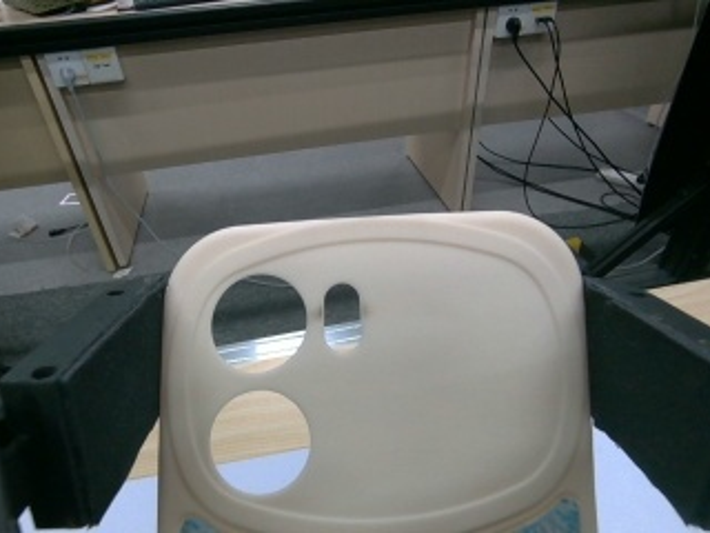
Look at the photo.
(1) What distance separates the cream phone case at pixel [380, 378] from the camera? In feet, please.
Solution: around 0.3 feet
(2) What is the direct line distance between point [349, 214] and the cream phone case at pixel [380, 378]? In feet, please.
Solution: around 5.6 feet
(3) Depth of point [41, 212] from the viewer? In feet, please.
Solution: around 6.1 feet
(4) By how much does the camera's distance to point [5, 256] exceed its distance to point [52, 316]? In feet, please.
Solution: around 0.8 feet
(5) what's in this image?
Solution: A cream phone case with camera cutouts sits between two dark gripper jaws, with desk panels, wall outlets and cables on a grey floor behind it.
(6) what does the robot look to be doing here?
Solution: It seems to be gripping or handling a phone case between its two jaws.
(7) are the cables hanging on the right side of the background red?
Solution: No, those cables are black.
